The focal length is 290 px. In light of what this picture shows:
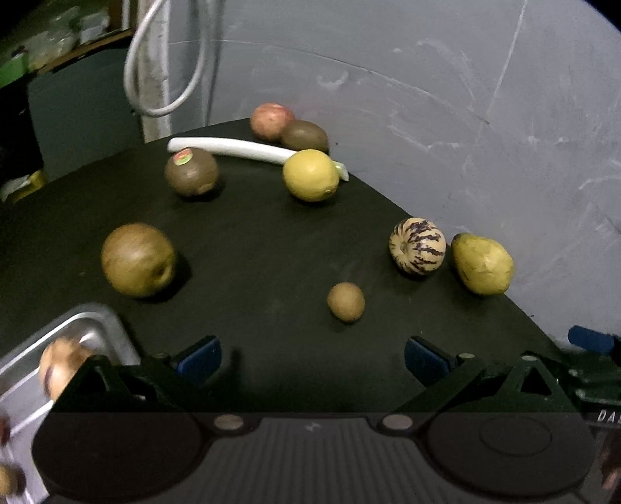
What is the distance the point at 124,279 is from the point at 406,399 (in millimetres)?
218

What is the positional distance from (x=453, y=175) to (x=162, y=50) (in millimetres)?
646

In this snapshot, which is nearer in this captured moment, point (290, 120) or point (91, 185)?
point (91, 185)

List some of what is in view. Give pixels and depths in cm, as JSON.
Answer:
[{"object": "small brown fruit", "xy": [346, 302], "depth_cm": 20.6}, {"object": "metal tray", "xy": [93, 330], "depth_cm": 16.6}]

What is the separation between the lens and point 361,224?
30.4cm

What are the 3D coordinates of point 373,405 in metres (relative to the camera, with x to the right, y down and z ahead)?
(0.041, 0.094, 0.179)

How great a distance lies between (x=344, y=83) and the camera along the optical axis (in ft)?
1.030

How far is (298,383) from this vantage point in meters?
0.184

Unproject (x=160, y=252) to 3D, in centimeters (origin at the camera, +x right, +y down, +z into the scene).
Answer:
(-10.8, -1.2, 18.2)

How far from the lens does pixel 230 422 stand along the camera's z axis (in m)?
0.060

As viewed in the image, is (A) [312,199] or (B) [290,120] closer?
(A) [312,199]

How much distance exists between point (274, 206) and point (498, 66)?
0.275 metres

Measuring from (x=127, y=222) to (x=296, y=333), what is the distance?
0.209 metres

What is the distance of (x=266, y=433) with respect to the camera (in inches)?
2.22

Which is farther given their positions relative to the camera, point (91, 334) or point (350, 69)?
point (350, 69)

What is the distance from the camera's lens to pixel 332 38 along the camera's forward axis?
28.7 centimetres

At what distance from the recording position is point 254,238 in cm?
26.5

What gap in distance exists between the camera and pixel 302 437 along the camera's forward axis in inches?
2.18
